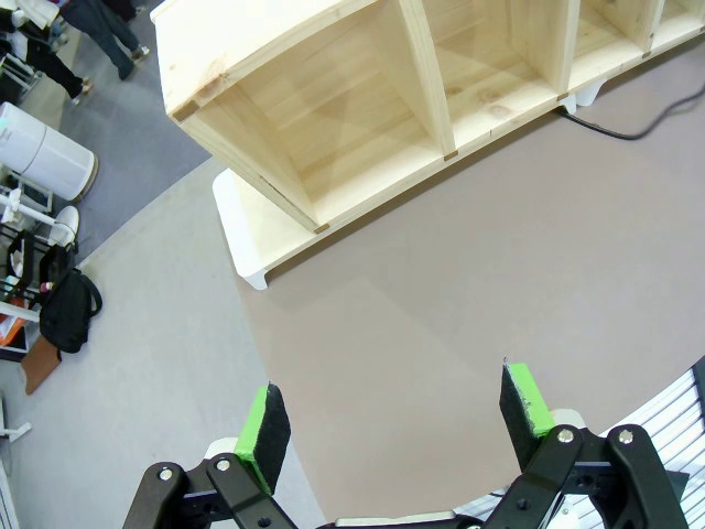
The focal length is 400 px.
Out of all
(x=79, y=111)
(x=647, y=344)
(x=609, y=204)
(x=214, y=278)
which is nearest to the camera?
(x=647, y=344)

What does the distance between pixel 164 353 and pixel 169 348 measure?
0.113ft

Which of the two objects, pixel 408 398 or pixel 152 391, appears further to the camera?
pixel 152 391

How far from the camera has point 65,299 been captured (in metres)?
1.792

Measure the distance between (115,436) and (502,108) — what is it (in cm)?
204.8

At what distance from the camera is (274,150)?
476mm

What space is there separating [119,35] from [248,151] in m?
2.841

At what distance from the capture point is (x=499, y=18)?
46.2 cm

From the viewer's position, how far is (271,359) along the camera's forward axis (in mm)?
555

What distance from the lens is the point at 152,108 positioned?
2.144 metres

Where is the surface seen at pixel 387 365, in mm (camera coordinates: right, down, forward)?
(45, 122, 505)

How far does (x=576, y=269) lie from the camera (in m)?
0.455

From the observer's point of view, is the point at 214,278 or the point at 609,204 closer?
the point at 609,204

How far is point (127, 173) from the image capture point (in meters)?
2.057

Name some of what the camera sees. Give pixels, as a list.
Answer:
- cable (624, 137)

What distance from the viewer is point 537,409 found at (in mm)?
95

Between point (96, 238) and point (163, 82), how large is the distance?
220.2cm

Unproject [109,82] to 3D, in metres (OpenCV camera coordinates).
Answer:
(-1.916, -1.487, 2.491)
